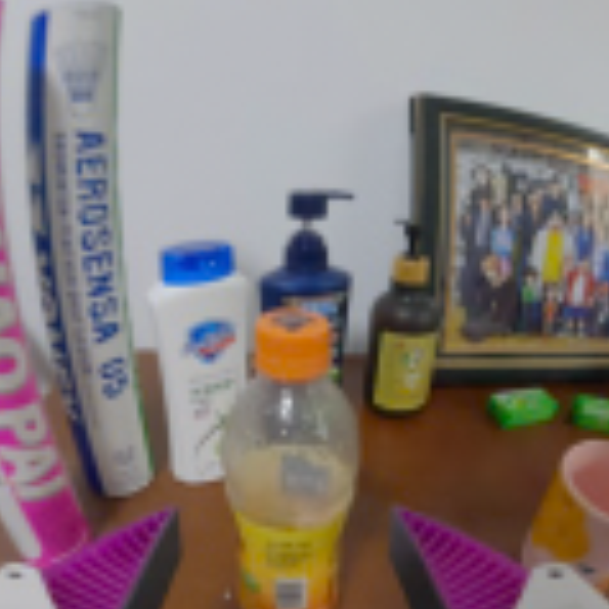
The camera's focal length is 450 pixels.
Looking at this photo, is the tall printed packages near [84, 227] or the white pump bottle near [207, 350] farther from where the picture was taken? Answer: The white pump bottle.
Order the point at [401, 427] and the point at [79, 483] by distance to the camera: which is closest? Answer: The point at [79, 483].
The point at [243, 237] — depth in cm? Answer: Roughly 57.7 centimeters.
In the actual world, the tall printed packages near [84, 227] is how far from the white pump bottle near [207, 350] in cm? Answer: Roughly 13.0 centimeters.
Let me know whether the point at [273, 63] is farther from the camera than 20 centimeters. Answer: Yes.
